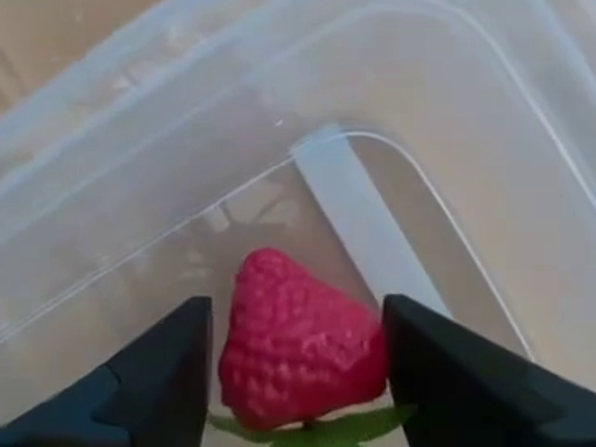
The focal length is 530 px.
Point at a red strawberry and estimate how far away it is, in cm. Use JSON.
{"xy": [302, 367], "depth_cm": 9.4}
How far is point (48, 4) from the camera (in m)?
0.117
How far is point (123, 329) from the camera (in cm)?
12.4
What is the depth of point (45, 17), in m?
0.117
